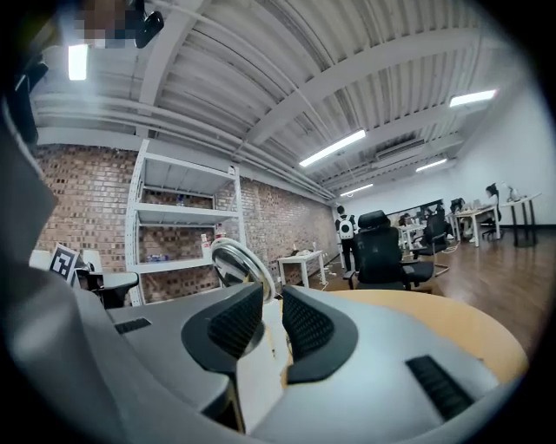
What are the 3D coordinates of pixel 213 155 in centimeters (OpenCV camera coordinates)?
(-96.7, -101.4, 179.6)

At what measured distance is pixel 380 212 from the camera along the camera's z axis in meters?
1.182

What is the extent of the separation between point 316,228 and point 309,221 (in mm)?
403

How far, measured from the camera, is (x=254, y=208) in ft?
7.286

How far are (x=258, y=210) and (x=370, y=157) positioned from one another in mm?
3251

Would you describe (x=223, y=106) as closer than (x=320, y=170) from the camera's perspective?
Yes

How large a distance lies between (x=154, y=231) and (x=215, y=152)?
1463 mm

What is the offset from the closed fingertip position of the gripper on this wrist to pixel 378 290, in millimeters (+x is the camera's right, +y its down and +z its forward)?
(497, 283, 384)

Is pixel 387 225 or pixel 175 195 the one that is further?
pixel 175 195

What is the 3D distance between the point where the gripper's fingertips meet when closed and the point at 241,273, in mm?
76

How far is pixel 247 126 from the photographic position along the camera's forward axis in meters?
1.719

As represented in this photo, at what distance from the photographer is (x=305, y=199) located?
3.661 meters

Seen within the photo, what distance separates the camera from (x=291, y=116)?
1.404 metres

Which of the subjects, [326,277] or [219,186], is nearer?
[219,186]

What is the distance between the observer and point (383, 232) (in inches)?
45.17

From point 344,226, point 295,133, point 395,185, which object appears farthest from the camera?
point 395,185

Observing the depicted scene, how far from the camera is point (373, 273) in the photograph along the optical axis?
1.124 m

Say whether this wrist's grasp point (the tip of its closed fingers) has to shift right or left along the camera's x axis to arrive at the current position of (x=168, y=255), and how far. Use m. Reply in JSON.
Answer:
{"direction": "left", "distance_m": 1.131}

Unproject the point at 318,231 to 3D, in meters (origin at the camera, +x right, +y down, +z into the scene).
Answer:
(1.276, 0.329, 3.829)

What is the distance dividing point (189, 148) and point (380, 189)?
522.7 cm

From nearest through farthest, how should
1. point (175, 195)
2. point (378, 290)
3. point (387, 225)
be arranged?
1. point (378, 290)
2. point (387, 225)
3. point (175, 195)

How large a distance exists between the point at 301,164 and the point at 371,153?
224.2cm

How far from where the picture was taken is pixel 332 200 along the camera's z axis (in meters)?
4.785

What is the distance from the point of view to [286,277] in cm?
238.0

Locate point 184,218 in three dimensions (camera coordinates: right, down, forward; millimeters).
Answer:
(-807, -26, 1026)

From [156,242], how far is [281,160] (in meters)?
2.650

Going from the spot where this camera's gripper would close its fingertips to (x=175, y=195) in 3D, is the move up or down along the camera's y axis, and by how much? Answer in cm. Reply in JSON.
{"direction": "up", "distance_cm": 35.5}
